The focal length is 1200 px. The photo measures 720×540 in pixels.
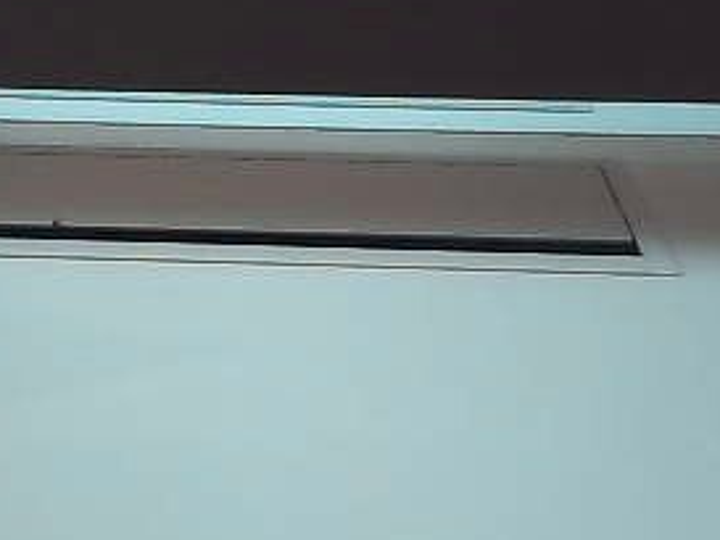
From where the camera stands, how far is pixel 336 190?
0.559m

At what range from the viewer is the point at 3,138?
0.598 meters

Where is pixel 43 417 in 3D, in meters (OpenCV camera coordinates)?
(-0.106, 0.049, 0.396)

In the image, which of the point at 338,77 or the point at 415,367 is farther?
the point at 338,77

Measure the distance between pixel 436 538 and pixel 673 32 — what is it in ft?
1.131

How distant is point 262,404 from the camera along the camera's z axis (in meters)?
0.409

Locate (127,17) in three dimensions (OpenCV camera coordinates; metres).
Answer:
(-0.116, -0.126, 0.590)

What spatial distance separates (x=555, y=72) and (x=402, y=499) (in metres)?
0.310

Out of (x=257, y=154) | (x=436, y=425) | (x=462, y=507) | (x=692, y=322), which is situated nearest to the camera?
(x=462, y=507)

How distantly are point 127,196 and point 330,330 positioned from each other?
0.474 ft

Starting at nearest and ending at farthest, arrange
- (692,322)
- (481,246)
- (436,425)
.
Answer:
(436,425) < (692,322) < (481,246)

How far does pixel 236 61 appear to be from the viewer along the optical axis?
23.76 inches

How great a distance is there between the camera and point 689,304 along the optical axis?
1.590ft

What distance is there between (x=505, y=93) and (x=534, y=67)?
0.020m

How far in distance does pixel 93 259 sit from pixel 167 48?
5.92 inches

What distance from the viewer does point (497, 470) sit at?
385 millimetres

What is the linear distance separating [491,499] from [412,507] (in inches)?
0.99

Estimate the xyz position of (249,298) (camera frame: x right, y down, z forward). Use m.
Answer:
(-0.044, 0.012, 0.472)

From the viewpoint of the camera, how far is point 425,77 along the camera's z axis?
61.2 centimetres

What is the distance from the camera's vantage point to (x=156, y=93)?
611 mm

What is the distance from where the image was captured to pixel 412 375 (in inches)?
16.94

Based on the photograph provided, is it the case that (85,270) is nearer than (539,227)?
Yes

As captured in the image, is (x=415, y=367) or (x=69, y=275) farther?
(x=69, y=275)
